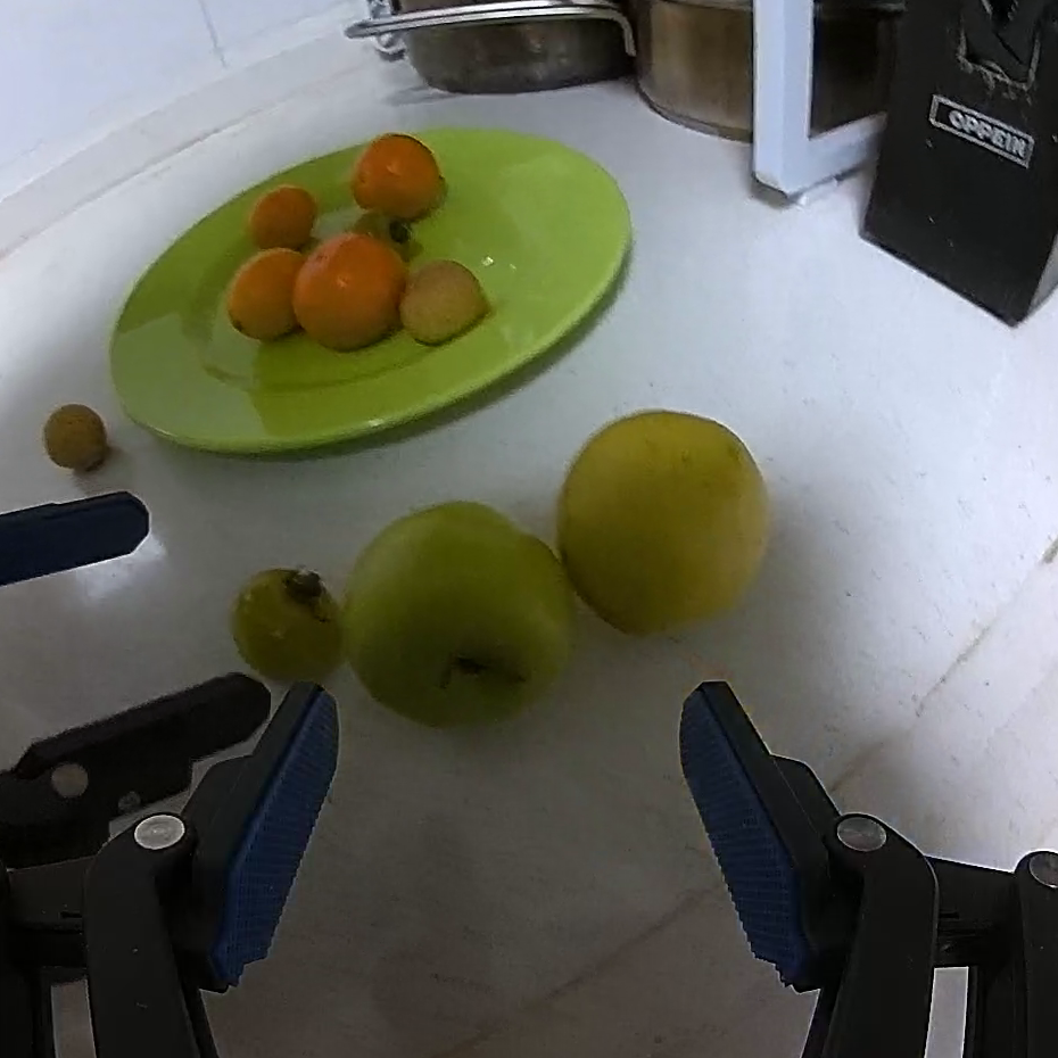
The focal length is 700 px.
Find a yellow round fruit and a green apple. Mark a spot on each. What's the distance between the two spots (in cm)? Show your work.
Yellow round fruit: pixel (664, 518), depth ~ 13.9 cm
Green apple: pixel (460, 609), depth ~ 13.2 cm
Gap in the image plane ~ 4.4 cm
Depth gap = 13.9 - 13.2 = 0.7 cm
Distance = sqrt(gap in the image plane**2 + depth gap**2) = sqrt(4.4**2 + 0.7**2) = 4.5 cm
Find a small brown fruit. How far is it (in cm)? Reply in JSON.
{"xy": [74, 435], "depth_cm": 22.9}
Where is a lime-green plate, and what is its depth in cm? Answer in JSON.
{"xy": [554, 234], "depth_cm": 26.1}
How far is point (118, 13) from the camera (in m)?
0.367
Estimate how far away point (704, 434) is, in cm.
14.6
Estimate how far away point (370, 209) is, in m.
0.288
